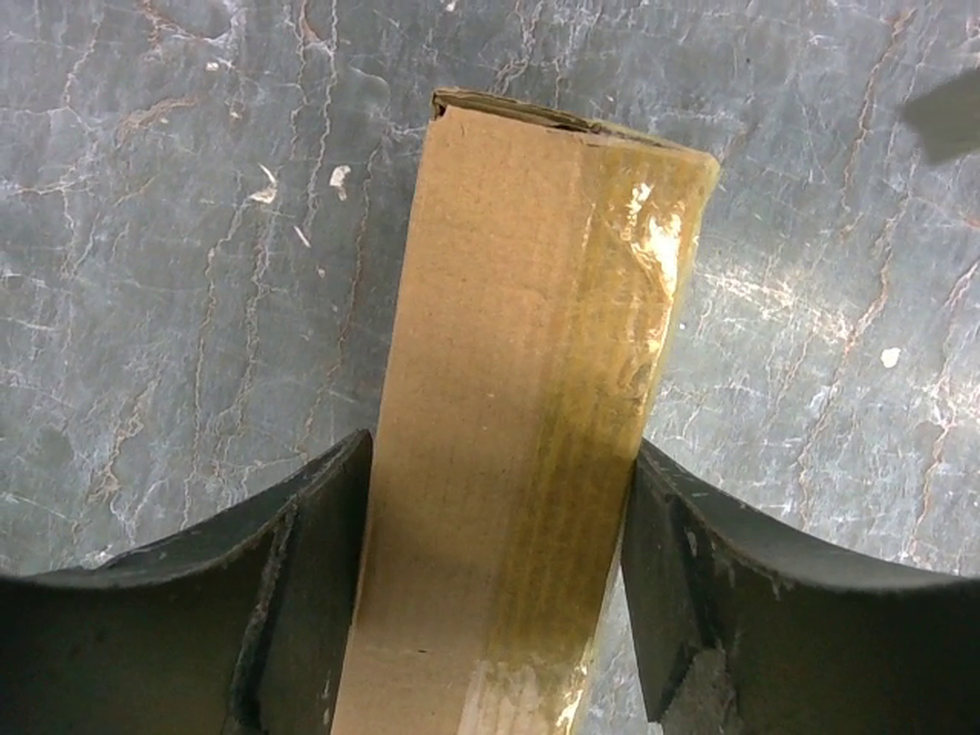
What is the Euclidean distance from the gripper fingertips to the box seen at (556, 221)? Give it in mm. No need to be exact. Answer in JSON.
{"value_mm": 62}
